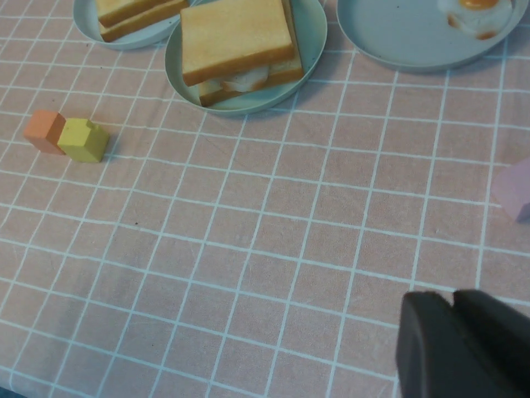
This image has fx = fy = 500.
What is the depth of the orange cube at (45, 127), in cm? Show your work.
Physical size ≈ 4.7 cm
Edge pixels: (43, 151), (47, 110)
Size in pixels = √((47 - 43)² + (151 - 110)²) = 41 px
Distance from the camera = focal length · physical size / size in pixels = 500 · 4.7 / 41 = 57.3 cm
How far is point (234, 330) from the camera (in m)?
0.435
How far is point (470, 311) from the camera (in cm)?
9.8
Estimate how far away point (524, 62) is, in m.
0.474
